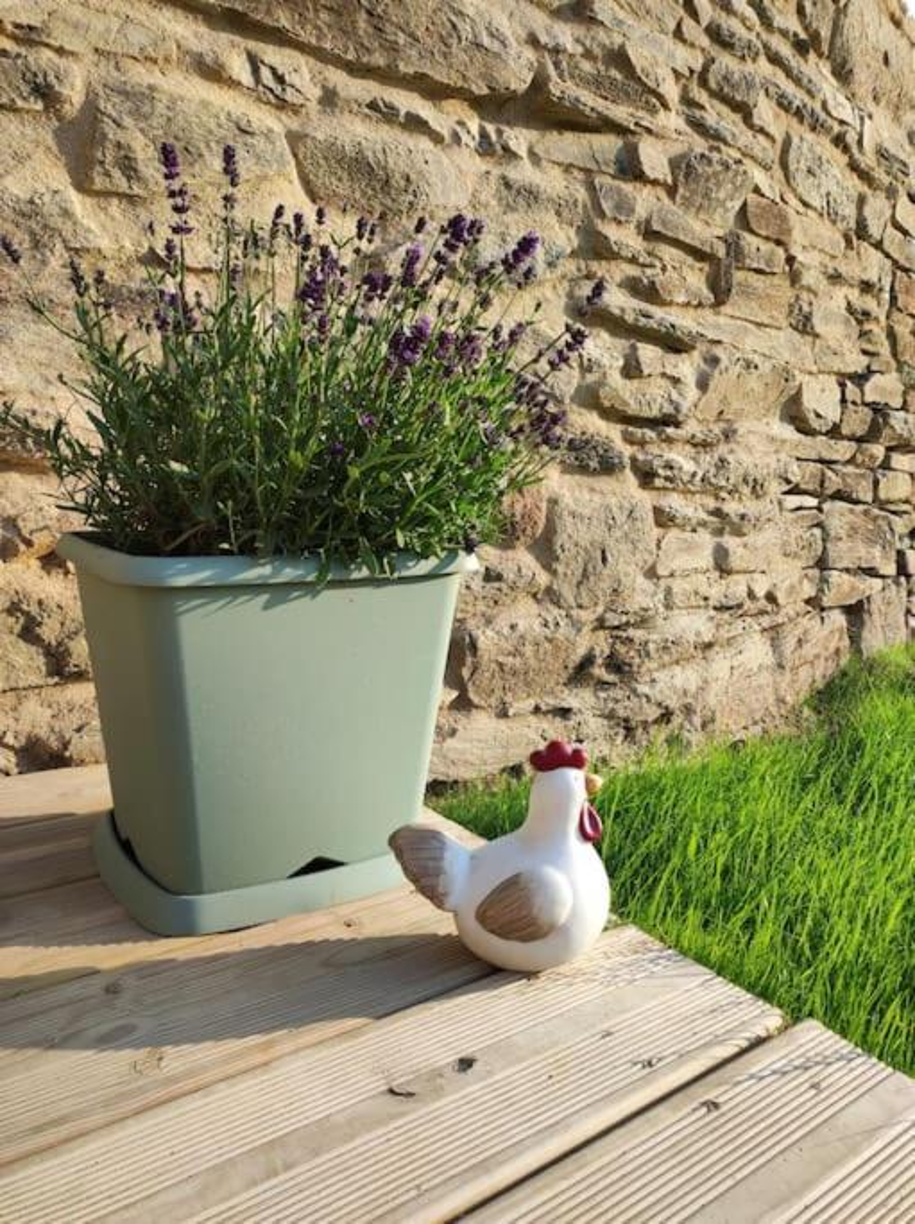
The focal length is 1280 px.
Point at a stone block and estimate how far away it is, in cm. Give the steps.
Position in the image: (183, 128)
Edge pixels: (94, 137), (285, 144)
Span in the image = sqrt((285 - 94)^2 + (144 - 137)^2) = 191 px
True span ≈ 18.2 cm
Distance = focal length * true span / span in the image = 1280 * 18.2 / 191 = 122.0 cm
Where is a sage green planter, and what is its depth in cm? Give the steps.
Position in the image: (260, 726)
Edge pixels: (167, 930), (339, 568)
Span in the image = sqrt((339 - 167)^2 + (930 - 568)^2) = 401 px
True span ≈ 28.9 cm
Distance = focal length * true span / span in the image = 1280 * 28.9 / 401 = 92.2 cm
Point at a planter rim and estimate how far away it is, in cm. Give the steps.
Position in the image: (240, 565)
Edge pixels: (58, 551), (477, 568)
Span in the image = sqrt((477 - 58)^2 + (568 - 551)^2) = 419 px
True span ≈ 29.0 cm
Distance = focal length * true span / span in the image = 1280 * 29.0 / 419 = 88.6 cm
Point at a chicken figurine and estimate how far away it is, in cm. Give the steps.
Position in the image: (521, 871)
Edge pixels: (459, 934), (600, 782)
Span in the image = sqrt((600 - 459)^2 + (934 - 782)^2) = 207 px
True span ≈ 14.3 cm
Distance = focal length * true span / span in the image = 1280 * 14.3 / 207 = 88.4 cm
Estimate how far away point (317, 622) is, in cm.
92.3
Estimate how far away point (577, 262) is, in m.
1.565
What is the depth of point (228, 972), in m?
0.878
